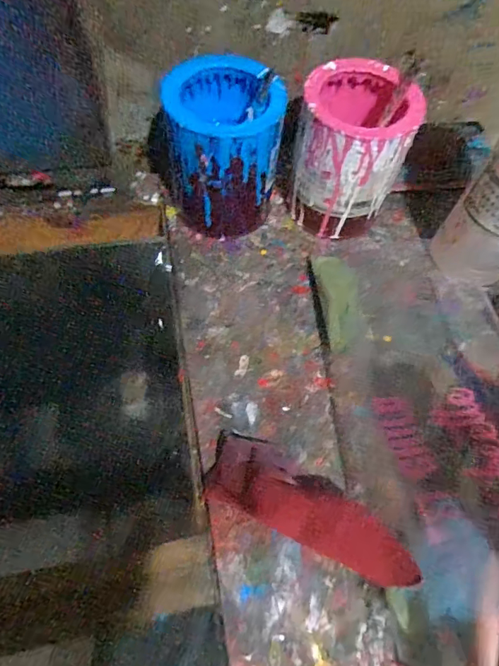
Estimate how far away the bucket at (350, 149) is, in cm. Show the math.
Edges: (383, 62), (303, 228)
Physical size: about 19.1 cm
Size in pixels = sqrt((383 - 303)^2 + (228 - 62)^2) = 184 px
Focal length: about 460 px
Depth = focal length * physical size / size in pixels = 460 * 19.1 / 184 = 47.8 cm
